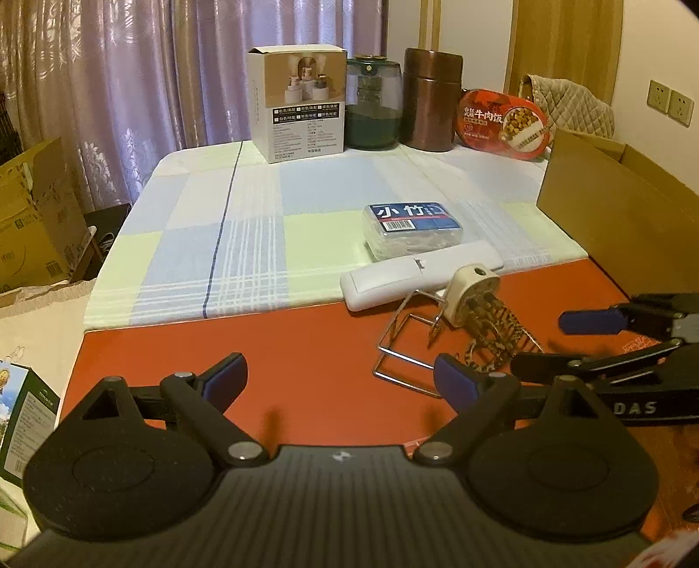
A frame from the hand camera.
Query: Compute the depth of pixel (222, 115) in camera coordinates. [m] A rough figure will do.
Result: 1.18 metres.
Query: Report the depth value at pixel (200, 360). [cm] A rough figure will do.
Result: 22 centimetres.
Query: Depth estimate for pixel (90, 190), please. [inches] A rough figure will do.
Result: 47 inches.
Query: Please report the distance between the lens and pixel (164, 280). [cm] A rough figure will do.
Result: 28 centimetres.
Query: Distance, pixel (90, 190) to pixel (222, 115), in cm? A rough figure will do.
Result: 76 centimetres.
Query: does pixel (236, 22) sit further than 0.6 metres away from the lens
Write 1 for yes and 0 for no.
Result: 1
